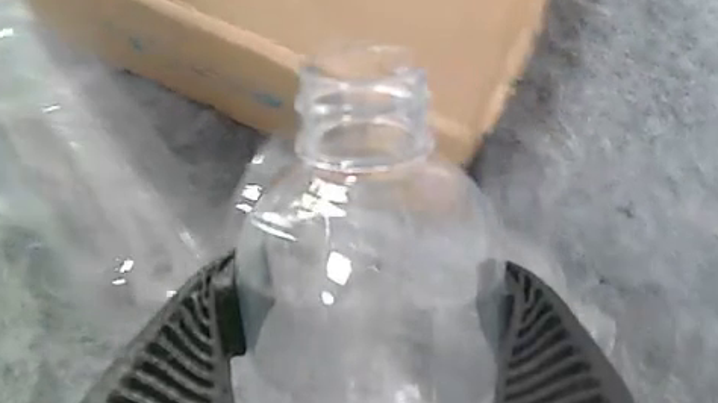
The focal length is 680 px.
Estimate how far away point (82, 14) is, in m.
0.209
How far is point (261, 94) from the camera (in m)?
0.203
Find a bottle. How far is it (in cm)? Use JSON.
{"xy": [368, 268], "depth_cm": 11.5}
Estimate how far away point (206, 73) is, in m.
0.206
